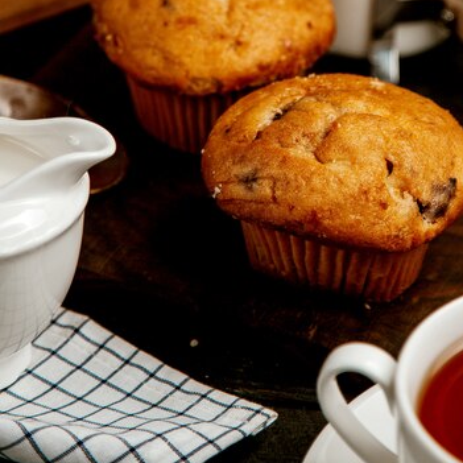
- I'd like the distance from the camera to the pleated paper muffin liner near (x=333, y=264).
- About 59.1 cm
- Find the distance between point (x=96, y=98) and the pleated paper muffin liner near (x=333, y=264).
- About 13.1 cm
- How far from the camera would you say point (x=211, y=302) is?
- About 59.5 cm
